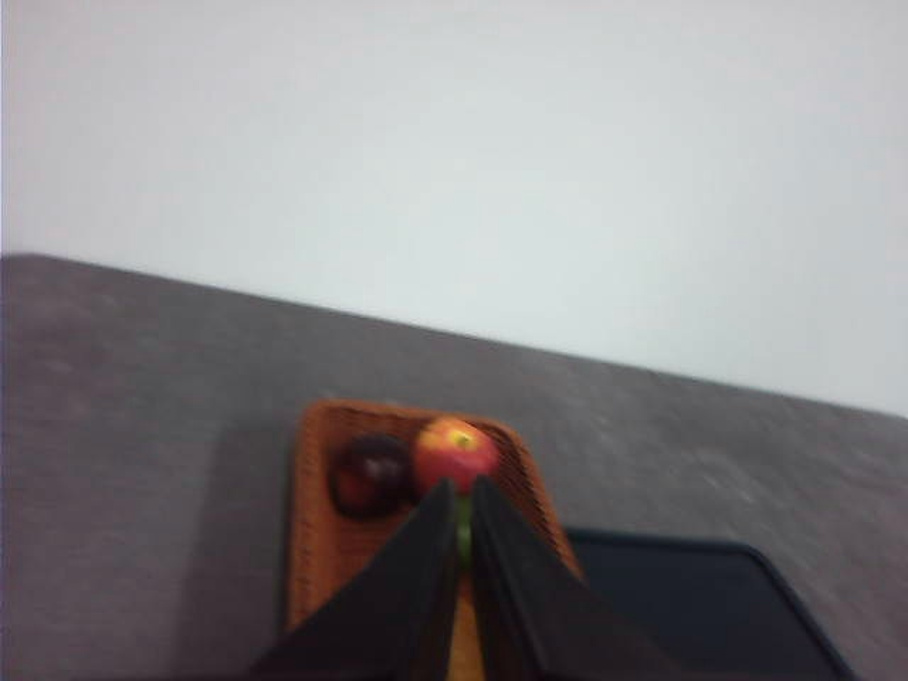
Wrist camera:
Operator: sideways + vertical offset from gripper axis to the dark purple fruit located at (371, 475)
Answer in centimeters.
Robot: Left 7.0 cm, down 18.9 cm.
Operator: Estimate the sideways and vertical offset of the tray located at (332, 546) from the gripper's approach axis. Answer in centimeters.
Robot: Left 9.6 cm, down 23.1 cm.
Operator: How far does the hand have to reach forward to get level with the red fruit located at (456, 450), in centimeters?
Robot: ~33.5 cm.
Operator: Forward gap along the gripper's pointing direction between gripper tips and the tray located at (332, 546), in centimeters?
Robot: ~27.9 cm.
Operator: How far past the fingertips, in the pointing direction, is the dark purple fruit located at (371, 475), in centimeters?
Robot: ~30.7 cm.
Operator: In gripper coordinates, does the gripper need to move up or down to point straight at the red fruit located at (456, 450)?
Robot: Down.
